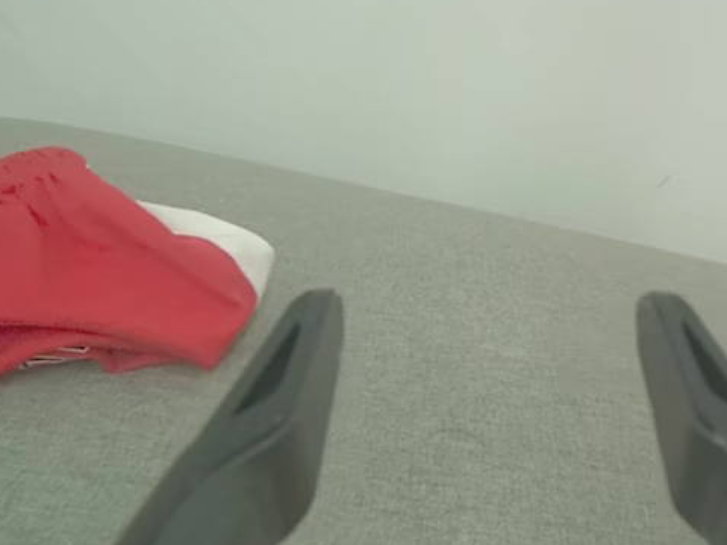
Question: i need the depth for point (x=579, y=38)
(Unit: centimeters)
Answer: 59.8 centimeters

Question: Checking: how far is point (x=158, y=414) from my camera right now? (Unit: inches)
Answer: 10.5 inches

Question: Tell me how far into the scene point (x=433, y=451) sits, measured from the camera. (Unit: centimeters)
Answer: 26.6 centimeters

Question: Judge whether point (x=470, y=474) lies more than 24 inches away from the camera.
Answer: no

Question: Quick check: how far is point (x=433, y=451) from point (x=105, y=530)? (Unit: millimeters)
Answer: 111 millimeters

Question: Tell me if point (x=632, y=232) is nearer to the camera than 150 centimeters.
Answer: yes

